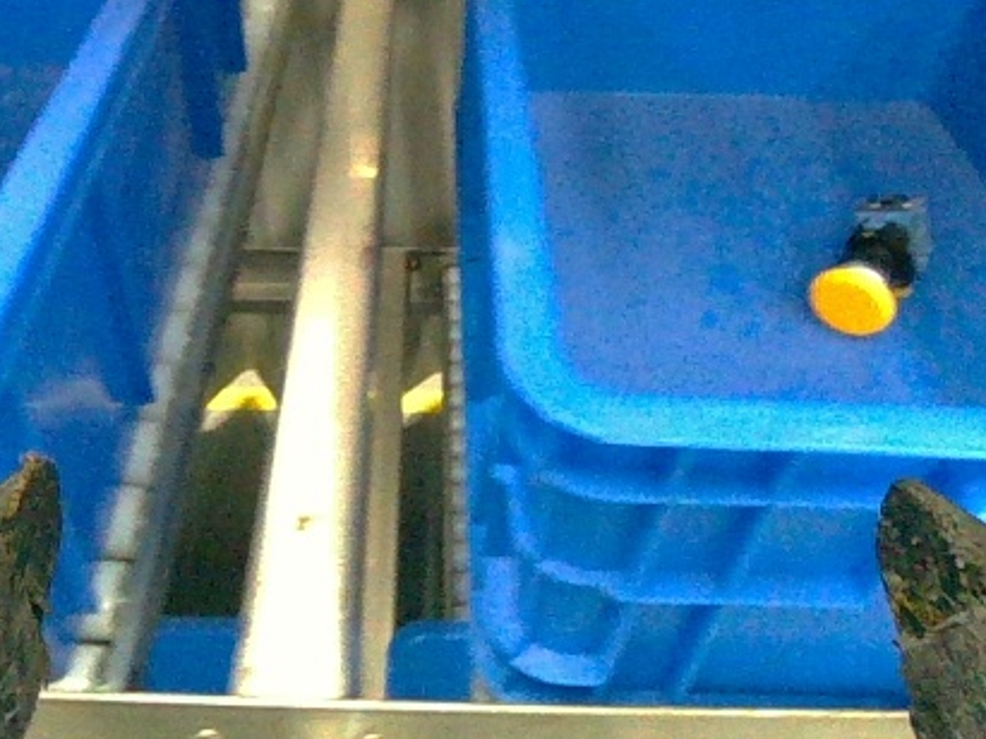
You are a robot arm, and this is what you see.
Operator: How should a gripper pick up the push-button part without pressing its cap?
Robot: Grip it by the sides of its body and avoid pushing down on the cap.
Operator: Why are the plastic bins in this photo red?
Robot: The plastic bins are not red; they are blue.
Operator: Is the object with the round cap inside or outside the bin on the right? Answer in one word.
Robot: Inside
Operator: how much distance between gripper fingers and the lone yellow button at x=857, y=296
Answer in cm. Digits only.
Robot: 43.4
